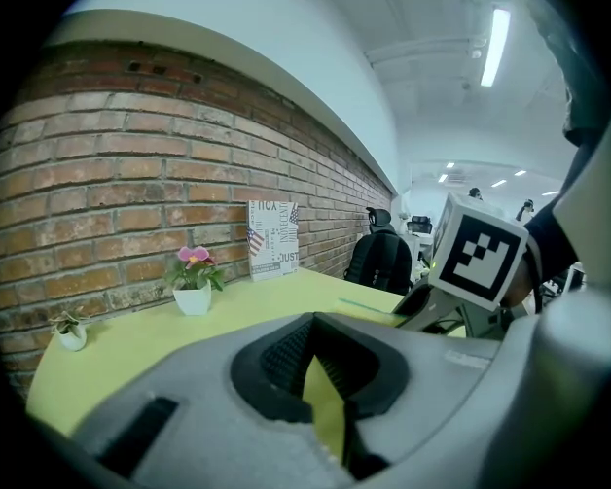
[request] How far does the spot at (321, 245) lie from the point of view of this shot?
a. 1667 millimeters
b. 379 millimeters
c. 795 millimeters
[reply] c. 795 millimeters
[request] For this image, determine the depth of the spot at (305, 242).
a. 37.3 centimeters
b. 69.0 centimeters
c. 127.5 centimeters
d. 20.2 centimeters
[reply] b. 69.0 centimeters
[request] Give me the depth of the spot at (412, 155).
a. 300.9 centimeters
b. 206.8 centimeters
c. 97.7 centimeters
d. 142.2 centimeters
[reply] b. 206.8 centimeters
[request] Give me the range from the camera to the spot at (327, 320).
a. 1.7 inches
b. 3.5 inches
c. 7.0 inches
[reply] b. 3.5 inches
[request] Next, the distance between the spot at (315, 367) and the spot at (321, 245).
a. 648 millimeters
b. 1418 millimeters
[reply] a. 648 millimeters
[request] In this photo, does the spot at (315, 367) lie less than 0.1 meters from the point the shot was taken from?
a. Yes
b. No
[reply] b. No
